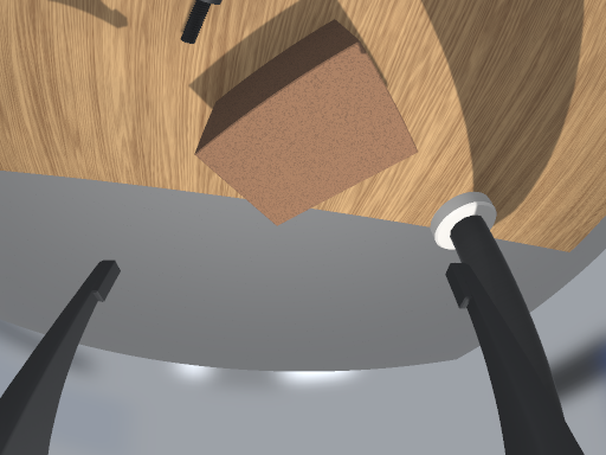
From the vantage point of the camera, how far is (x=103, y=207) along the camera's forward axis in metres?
1.468

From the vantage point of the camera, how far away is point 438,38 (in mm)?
186

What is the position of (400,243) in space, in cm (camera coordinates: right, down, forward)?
(64.7, 10.6, 189.4)

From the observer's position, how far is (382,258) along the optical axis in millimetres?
2011

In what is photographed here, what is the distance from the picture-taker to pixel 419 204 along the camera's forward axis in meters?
0.326

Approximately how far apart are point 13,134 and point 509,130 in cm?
53.3

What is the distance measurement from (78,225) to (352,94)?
2050 mm

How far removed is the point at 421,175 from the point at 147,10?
296mm

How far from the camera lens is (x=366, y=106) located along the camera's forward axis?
5.99 inches

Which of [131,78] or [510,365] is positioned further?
[131,78]

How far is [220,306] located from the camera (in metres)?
2.387

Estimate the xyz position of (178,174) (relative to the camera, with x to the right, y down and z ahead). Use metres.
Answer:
(-0.123, -0.052, 0.273)

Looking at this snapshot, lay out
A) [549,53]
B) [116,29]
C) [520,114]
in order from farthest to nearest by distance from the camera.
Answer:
[520,114] → [549,53] → [116,29]

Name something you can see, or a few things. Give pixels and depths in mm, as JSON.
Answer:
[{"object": "bolt", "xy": [197, 19], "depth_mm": 157}, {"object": "box", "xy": [305, 126], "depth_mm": 160}]

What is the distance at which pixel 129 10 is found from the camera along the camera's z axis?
0.151 meters

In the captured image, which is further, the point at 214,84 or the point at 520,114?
the point at 520,114

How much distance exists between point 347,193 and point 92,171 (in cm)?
27.4

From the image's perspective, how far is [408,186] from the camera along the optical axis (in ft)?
1.000
